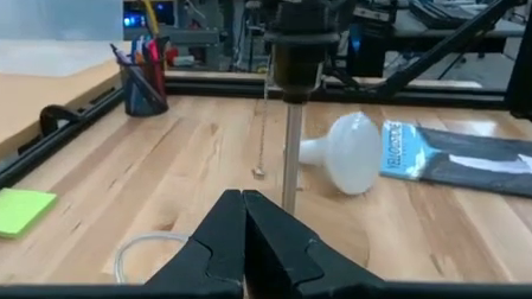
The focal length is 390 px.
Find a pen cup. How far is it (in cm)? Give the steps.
Pixel: (142, 76)
Endpoints: (140, 63), (146, 115)
Apparent size = sqrt((146 - 140)^2 + (115 - 63)^2) = 52 px
Actual size: about 9.1 cm
Depth = focal length * actual size / apparent size = 390 * 9.1 / 52 = 68.2 cm
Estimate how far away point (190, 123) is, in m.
0.645
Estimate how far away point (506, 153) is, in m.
0.499
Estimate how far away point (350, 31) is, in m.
0.571
